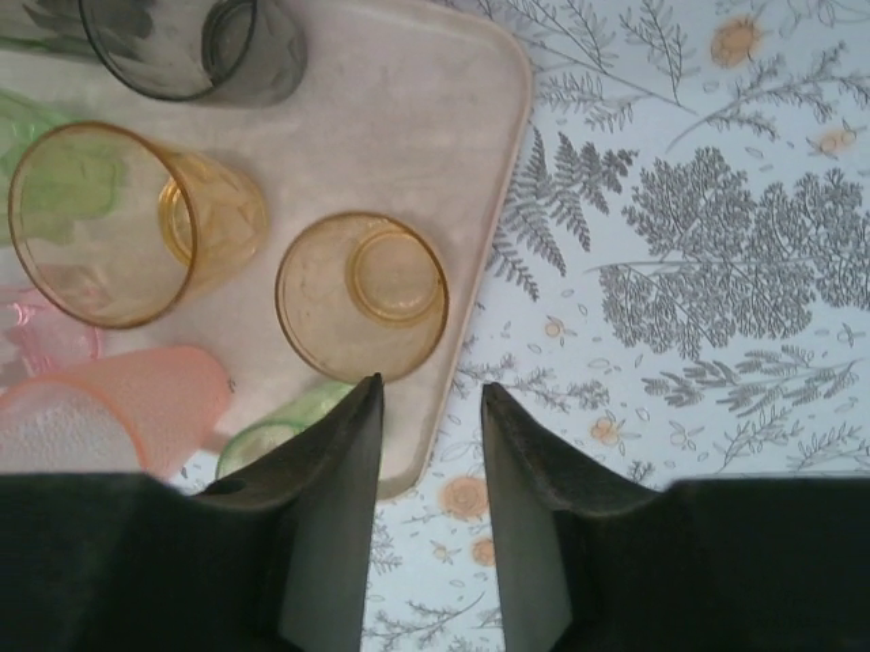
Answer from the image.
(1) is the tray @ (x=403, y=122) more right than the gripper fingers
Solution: Nope
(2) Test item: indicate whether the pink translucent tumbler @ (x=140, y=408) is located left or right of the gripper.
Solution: Pretty sure it's left.
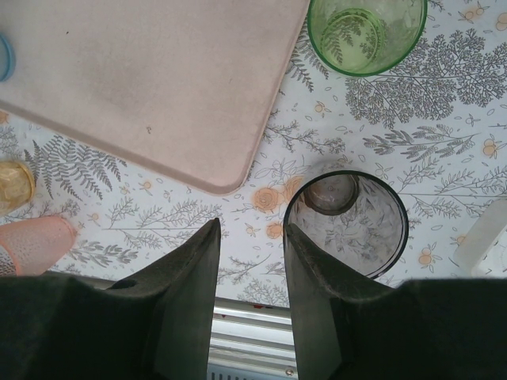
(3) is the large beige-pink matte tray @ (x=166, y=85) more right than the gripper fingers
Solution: Nope
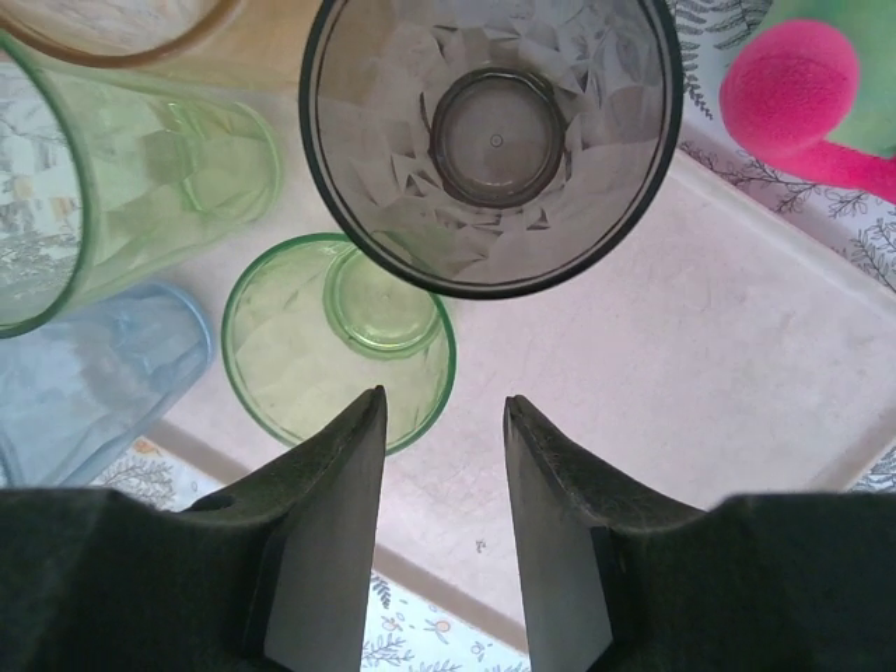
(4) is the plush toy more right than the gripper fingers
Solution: Yep
